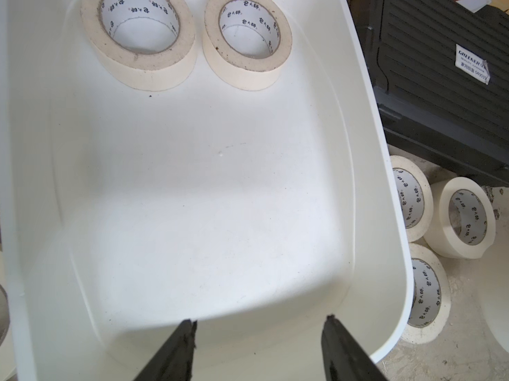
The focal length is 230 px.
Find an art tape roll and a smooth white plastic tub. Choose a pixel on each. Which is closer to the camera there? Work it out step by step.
Art tape roll: pixel (248, 40), depth ≈ 33.1 cm
Smooth white plastic tub: pixel (205, 201), depth ≈ 27.7 cm
Depths: 27.7 < 33.1
Closer to the camera: smooth white plastic tub
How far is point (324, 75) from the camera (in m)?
0.316
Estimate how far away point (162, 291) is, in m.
0.249
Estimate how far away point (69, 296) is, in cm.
18.8
